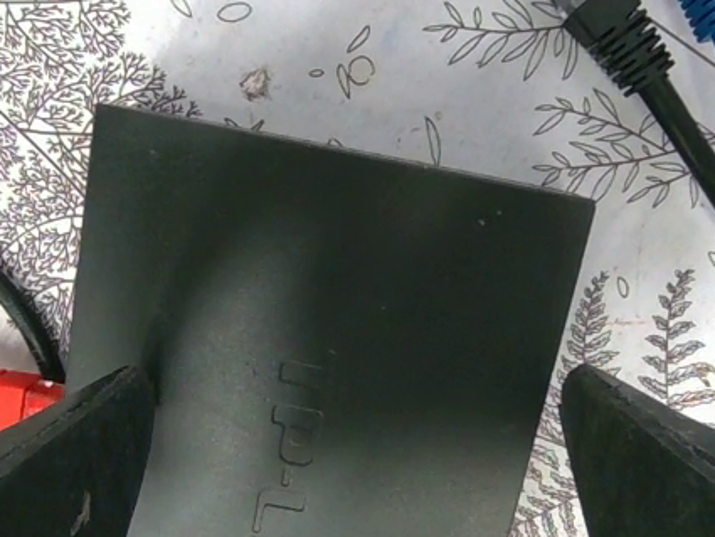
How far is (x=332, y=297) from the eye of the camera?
0.15 meters

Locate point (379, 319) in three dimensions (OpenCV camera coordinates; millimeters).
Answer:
(4, 10, 148)

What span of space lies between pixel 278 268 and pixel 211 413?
34 millimetres

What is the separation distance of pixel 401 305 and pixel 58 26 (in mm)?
98

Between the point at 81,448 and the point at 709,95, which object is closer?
the point at 81,448

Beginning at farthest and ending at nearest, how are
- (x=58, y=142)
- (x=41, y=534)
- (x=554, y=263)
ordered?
(x=58, y=142), (x=554, y=263), (x=41, y=534)

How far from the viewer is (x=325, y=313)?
0.15 meters

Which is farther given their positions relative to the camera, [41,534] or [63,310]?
[63,310]

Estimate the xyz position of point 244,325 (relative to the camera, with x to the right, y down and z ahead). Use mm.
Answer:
(-23, 12, 148)

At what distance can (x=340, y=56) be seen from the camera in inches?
6.40

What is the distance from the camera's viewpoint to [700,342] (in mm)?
173

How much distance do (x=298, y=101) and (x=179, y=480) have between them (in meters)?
0.09

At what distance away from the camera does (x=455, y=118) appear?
16.4 centimetres

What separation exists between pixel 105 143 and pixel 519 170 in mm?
89

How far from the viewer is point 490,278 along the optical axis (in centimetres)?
14.7

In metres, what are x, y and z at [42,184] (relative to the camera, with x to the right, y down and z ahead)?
(-0.073, -0.019, 0.169)

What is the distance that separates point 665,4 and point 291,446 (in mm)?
125

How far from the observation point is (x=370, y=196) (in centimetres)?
14.4

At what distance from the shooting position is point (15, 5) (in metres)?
0.16

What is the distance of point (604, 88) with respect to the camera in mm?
163

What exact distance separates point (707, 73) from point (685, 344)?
0.205 ft

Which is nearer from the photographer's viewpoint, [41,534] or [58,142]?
[41,534]

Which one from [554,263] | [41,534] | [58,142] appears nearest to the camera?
[41,534]
